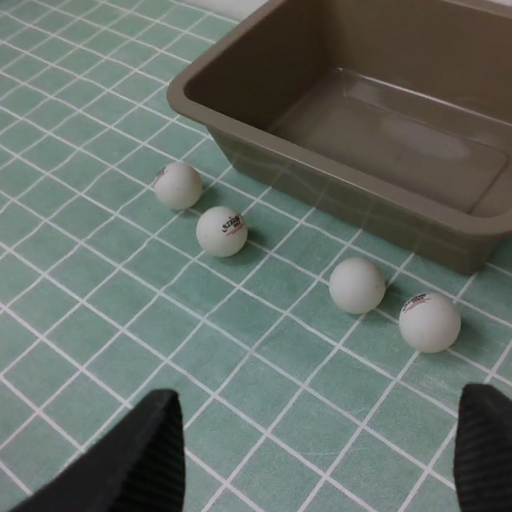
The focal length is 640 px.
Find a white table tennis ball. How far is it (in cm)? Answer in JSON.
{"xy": [357, 285], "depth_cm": 38.9}
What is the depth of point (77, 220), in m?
0.474
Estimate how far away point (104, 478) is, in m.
0.085
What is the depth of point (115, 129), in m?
0.518
